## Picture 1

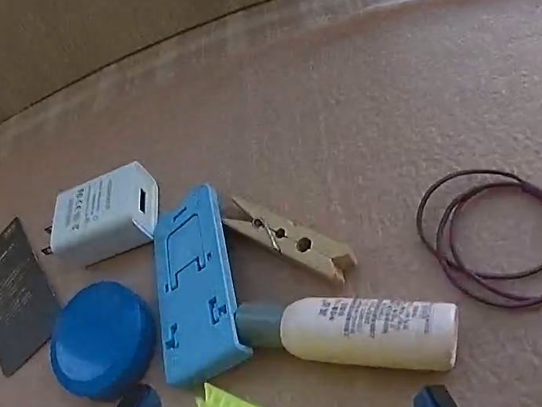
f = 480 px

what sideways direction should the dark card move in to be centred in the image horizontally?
right
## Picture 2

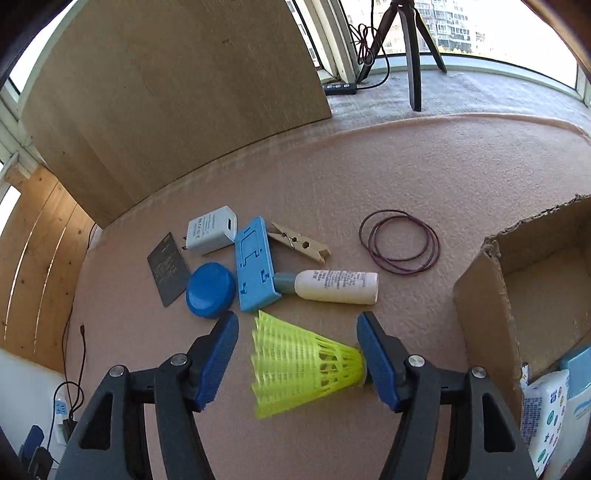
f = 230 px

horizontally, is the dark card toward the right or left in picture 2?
left
